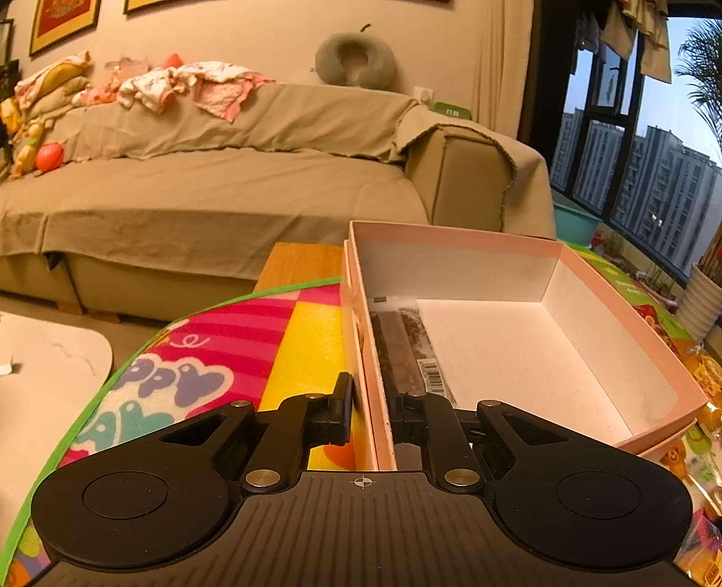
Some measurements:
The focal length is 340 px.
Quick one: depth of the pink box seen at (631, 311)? 17.0 centimetres or so.
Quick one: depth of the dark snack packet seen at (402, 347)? 21.0 centimetres or so.
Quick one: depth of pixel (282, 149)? 114.6 centimetres or so.
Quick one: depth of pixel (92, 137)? 103.1 centimetres or so.
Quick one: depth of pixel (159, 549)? 3.5 centimetres or so.
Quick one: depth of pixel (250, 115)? 108.4 centimetres or so.
